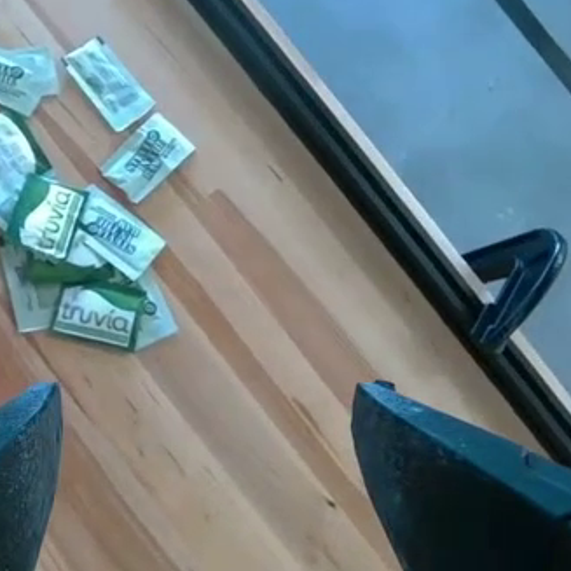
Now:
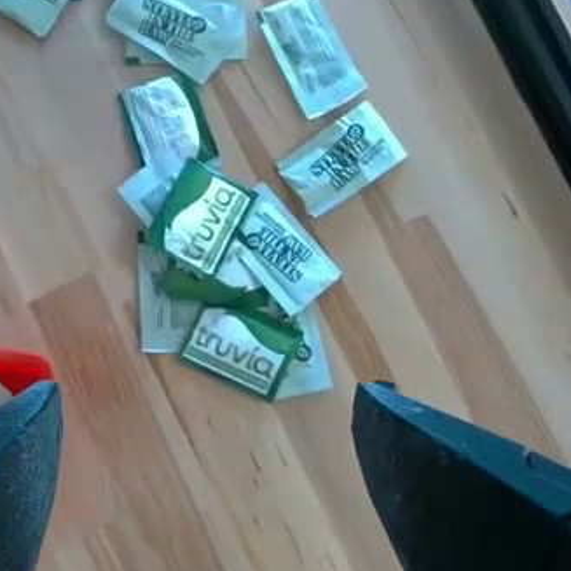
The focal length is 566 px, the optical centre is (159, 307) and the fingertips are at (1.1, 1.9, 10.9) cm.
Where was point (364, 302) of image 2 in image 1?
[187, 260]
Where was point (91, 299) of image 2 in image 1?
out of view
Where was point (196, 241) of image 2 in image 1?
[46, 234]
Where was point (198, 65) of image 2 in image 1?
[23, 102]
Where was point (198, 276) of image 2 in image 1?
[53, 262]
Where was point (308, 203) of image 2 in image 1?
[129, 193]
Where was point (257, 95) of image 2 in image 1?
[74, 119]
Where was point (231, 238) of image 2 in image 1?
[74, 228]
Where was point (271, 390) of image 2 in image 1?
[131, 342]
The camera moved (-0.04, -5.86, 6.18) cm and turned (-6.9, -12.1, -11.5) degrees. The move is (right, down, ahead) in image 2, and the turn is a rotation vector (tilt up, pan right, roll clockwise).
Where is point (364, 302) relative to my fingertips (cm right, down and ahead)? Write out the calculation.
Same point in image 1: (187, 260)
Lens distortion: small
Without the rotation = (187, 260) rotated by (6.9, 12.1, 11.5) degrees = (327, 207)
Parallax in y = 207 − 302 = -95 px
Pixels from centre = 207 − 307 = -100 px
Depth = (focal length × move down − pixels from centre × move ahead) / parallax = (566 × (-5.86) − (-100) × 6.18) / (-95) = (-3316.76 − (-618)) / (-95) = -2698.76 / (-95) = 28.4 cm
Right of the camera = (x − centre x) × depth / focal length = (364 − 159) × 28.4 / 566 = 10.3 cm
Down from the camera = (y − centre y) × depth / focal length = (302 − 307) × 28.4 / 566 = -0.3 cm
From the fingertips = (right, down, depth) − fingertips = (10.3, -0.3, 28.4) − (1.1, 1.9, 10.9) = (9.2, -2.2, 17.5) cm
Would the fingertips close on that exact spot? no
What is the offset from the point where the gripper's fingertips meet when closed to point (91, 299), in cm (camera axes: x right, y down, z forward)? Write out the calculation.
Same point in image 1: out of view, so can't triangulate
Estimated depth ≈ 29.1 cm
Right of the camera = (x − centre x) × depth / focal length = (91 − 159) × 29.1 / 566 = -3.5 cm
Down from the camera = (y − centre y) × depth / focal length = (299 − 307) × 29.1 / 566 = -0.4 cm
From the fingertips = (right, down, depth) − fingertips = (-3.5, -0.4, 29.1) − (1.1, 1.9, 10.9) = (-4.6, -2.3, 18.2) cm
Would the fingertips close on that exact spot? no
